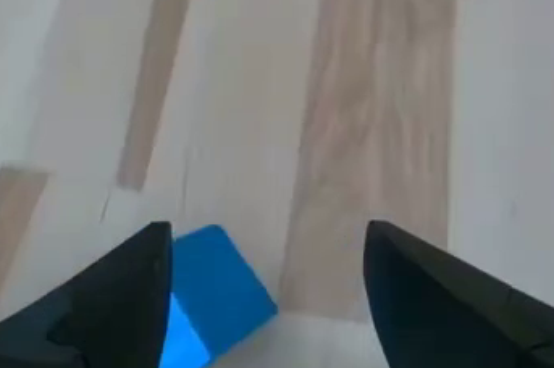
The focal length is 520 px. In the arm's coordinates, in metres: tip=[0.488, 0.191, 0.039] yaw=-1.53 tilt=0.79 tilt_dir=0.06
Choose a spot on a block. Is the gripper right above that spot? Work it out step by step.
Block: at (212, 302)
Where the gripper would land: (262, 279)
Gap right in the picture ≈ -0.013 m
Gap up in the picture ≈ -0.007 m
Picture right, in the arm's axes = (cos(yaw), sin(yaw)) = (cos(-1.53), sin(-1.53)) = (0.041, -0.999)
Picture up, in the arm's axes = (-sin(yaw), cos(yaw)) = (0.999, 0.041)
Move = gap right · picture right + gap up · picture up = -0.013 · (0.041, -0.999) + (-0.007) · (0.999, 0.041) = (-0.008, 0.013) m
New position = tip + move = (0.488, 0.191) + (-0.008, 0.013) = (0.480, 0.204) m
Length of the move = √((-0.008)² + 0.013²) = 0.015 m
Lined up (within 0.02 m)? 0.015 < 0.02, so yes
